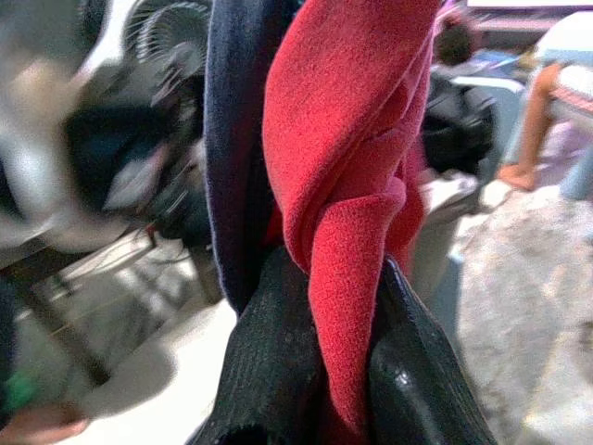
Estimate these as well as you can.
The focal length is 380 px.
Checking: how far is the red fabric at (352, 185) from my camera right now, in centimetres? Answer in JSON. -> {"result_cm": 6.0}
What depth would a depth sensor at the camera report for the spot at (467, 331), in centimetres? Answer in JSON. -> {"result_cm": 92.9}
How far does the camera sit from the spot at (438, 138), in centimetres? Answer in JSON. -> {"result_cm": 42.8}
Could you estimate how far the spot at (374, 384) is from the camera, in centimetres? Answer in JSON. -> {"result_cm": 5.6}
